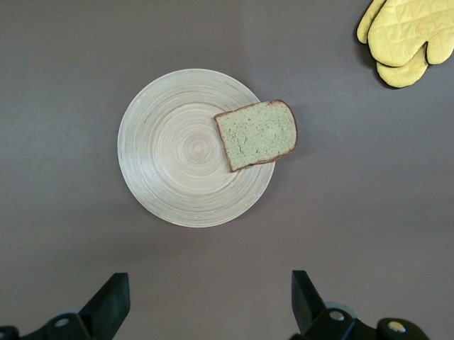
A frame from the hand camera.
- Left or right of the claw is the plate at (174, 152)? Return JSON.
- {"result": "left"}
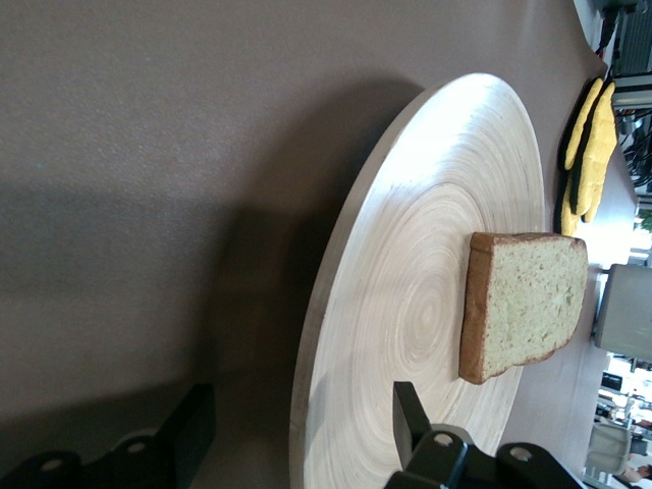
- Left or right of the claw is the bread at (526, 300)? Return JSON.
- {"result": "right"}
